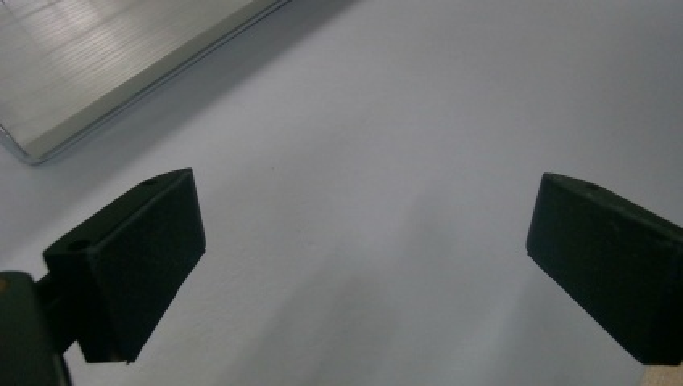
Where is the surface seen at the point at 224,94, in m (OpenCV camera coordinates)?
(-0.069, -0.059, 0.206)

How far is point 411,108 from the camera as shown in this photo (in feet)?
0.635

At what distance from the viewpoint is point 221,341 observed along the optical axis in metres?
0.133

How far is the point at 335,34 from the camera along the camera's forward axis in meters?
0.232

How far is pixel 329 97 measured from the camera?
0.659 feet

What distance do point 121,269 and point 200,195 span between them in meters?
0.109

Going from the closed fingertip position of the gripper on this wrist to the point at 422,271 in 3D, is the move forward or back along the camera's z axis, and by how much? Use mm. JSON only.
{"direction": "forward", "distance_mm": 33}

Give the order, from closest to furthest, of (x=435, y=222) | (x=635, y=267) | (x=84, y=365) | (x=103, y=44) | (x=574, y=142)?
(x=635, y=267), (x=84, y=365), (x=435, y=222), (x=574, y=142), (x=103, y=44)

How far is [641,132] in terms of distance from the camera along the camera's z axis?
0.178 m

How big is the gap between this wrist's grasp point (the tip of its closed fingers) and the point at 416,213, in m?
0.053

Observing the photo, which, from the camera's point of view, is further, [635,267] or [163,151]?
[163,151]

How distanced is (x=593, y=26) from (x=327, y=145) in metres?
0.195

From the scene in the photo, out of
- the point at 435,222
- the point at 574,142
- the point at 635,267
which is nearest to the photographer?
the point at 635,267

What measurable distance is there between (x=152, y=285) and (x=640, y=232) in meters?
0.096

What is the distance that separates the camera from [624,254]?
0.220 feet

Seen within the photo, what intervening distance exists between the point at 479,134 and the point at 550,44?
93 millimetres

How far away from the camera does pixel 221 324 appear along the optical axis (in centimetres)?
13.7

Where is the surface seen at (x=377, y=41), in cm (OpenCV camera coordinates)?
(2.3, -9.9, 22.6)

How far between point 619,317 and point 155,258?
0.096 m

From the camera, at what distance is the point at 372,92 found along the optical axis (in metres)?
0.201

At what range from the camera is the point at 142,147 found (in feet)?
0.615

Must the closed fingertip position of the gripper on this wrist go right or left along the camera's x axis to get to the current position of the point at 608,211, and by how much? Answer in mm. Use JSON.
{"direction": "right", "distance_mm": 44}

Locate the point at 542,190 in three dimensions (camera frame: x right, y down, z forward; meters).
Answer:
(0.051, -0.001, 0.088)

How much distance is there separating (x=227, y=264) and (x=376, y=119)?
105 mm

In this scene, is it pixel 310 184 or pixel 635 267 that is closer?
pixel 635 267

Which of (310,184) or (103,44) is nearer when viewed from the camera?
(310,184)

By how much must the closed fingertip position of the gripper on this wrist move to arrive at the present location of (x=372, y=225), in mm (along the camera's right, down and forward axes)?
(4, 13, 45)
